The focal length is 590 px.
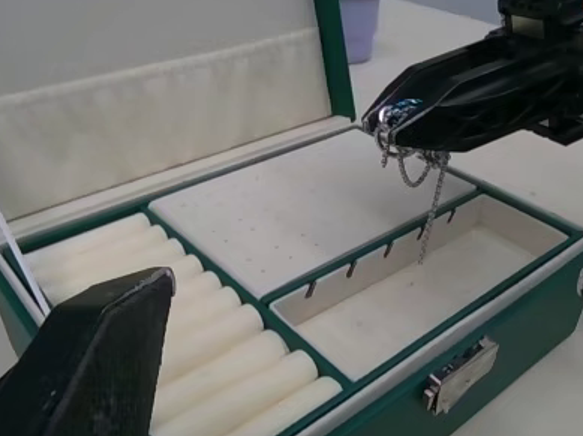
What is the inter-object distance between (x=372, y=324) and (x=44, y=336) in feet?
0.61

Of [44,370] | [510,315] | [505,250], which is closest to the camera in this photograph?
[44,370]

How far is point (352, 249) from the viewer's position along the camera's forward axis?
0.26 m

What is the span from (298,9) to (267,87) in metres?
0.05

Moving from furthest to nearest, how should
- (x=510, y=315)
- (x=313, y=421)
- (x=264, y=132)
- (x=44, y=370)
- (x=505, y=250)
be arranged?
(x=264, y=132) → (x=505, y=250) → (x=510, y=315) → (x=313, y=421) → (x=44, y=370)

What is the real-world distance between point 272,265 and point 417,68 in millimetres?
101

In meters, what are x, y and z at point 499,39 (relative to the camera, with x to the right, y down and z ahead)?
(0.085, -0.073, 0.240)

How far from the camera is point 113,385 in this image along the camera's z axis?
0.07 meters

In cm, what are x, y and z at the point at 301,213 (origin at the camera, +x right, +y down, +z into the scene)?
(0.5, -0.2, 29.2)

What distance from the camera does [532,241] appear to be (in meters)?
0.30

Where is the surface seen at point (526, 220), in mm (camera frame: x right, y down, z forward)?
(120, 1, 299)

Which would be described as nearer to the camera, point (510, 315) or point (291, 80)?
point (510, 315)

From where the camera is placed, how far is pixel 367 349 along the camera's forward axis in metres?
0.23

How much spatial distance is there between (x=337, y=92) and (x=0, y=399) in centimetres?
34.8

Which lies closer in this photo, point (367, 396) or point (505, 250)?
point (367, 396)

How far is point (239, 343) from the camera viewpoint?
0.22 m

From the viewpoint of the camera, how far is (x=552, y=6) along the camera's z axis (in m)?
0.21

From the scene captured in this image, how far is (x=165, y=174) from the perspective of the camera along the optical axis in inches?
12.97

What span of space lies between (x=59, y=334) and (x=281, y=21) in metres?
0.32

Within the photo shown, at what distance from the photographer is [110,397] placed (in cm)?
7.3

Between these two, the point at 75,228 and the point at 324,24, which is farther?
the point at 324,24

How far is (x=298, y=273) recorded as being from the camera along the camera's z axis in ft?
0.83

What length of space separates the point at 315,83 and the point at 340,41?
0.03 m
